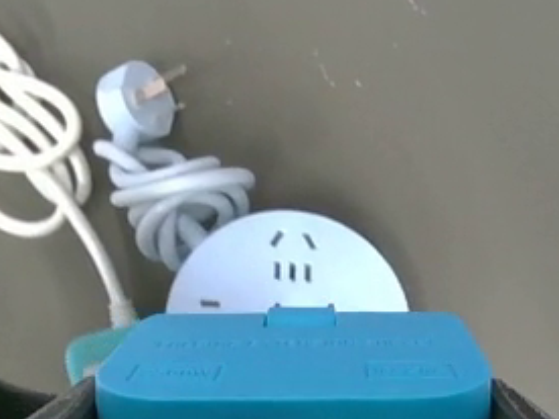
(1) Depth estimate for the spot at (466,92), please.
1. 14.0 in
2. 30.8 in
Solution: 1.
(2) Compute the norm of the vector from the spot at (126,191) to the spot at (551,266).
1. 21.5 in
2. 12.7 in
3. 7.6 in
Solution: 3.
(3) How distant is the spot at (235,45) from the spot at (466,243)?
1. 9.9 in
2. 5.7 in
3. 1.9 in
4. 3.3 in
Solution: 2.
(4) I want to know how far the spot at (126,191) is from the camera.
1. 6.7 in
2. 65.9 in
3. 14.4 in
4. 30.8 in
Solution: 3.
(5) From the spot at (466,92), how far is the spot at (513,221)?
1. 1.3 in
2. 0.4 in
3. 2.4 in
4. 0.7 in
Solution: 3.
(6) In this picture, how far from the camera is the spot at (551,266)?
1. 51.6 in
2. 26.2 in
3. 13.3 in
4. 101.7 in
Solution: 3.
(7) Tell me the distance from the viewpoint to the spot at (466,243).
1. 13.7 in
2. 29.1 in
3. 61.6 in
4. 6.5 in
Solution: 1.
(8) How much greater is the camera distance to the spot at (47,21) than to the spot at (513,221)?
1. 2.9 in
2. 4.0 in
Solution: 1.
